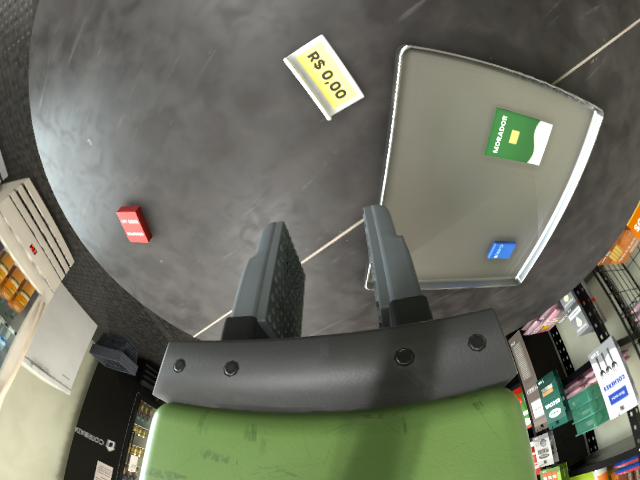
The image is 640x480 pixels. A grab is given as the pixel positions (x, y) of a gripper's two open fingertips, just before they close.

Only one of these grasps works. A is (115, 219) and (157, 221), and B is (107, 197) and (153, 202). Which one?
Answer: A

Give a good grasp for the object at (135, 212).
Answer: [[124, 197], [148, 245]]

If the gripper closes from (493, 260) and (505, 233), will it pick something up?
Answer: Yes

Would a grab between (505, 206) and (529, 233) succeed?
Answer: No

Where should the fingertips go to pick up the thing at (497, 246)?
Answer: [[487, 236], [513, 257]]

